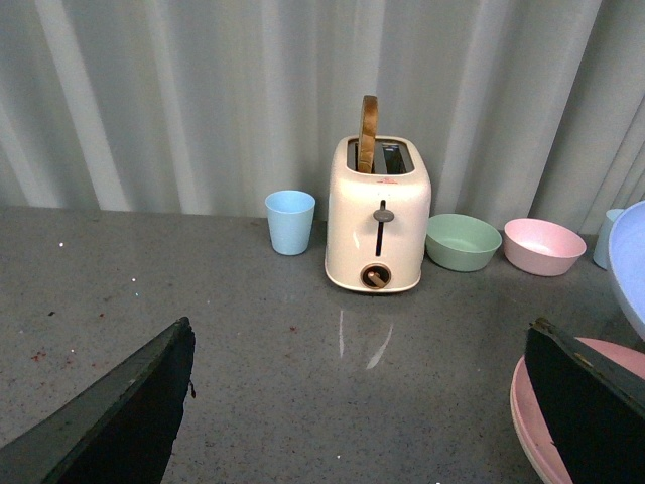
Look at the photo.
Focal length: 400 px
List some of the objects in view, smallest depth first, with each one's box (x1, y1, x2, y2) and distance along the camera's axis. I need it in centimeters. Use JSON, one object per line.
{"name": "light blue plate", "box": [609, 201, 645, 340], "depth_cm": 36.6}
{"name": "cream toaster", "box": [325, 129, 431, 292], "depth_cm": 48.3}
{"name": "blue cup", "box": [265, 191, 315, 255], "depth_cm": 60.2}
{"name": "pink bowl", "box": [504, 218, 587, 276], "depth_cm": 68.6}
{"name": "green bowl", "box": [425, 214, 502, 272], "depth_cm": 70.4}

